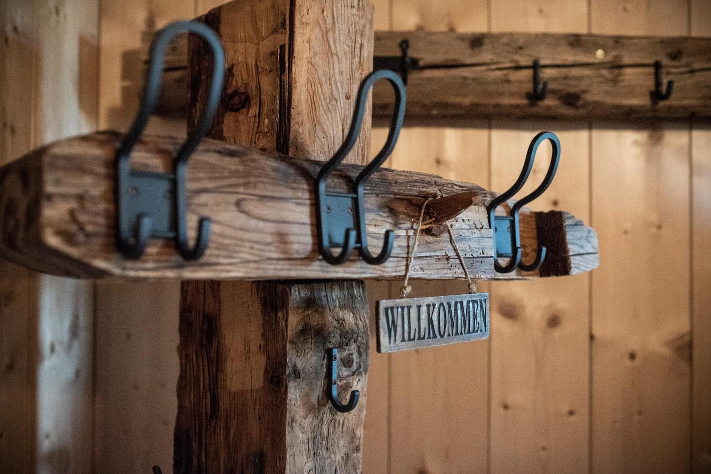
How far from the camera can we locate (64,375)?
3.16 ft

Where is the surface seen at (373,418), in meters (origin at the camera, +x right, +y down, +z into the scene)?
(0.04, 0.42, 1.14)

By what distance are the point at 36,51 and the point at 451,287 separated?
3.12 ft

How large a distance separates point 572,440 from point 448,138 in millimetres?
779

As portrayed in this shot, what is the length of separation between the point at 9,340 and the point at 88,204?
0.66 m

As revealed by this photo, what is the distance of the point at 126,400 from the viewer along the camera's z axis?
1065mm

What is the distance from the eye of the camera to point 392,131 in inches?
20.1

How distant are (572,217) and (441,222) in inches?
12.1

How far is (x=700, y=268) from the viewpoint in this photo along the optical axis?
1188 millimetres

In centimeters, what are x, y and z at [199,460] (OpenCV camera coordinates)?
(-22, 32, 71)

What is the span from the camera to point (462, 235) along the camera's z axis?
0.66m

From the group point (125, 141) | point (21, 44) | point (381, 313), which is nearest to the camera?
point (125, 141)

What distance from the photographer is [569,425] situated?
1.17 m

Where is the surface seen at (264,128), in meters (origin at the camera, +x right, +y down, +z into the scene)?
(-0.12, -0.14, 0.64)

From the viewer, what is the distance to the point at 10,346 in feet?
2.83

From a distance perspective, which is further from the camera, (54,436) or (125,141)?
(54,436)

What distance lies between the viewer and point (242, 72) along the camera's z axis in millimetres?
665

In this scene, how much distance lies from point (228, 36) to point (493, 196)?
439 millimetres

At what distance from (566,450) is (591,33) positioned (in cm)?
100

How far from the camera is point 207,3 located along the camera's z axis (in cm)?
109

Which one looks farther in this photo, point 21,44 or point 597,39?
point 597,39

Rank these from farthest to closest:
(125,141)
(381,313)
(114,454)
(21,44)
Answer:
(114,454)
(21,44)
(381,313)
(125,141)

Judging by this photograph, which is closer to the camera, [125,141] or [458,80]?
[125,141]
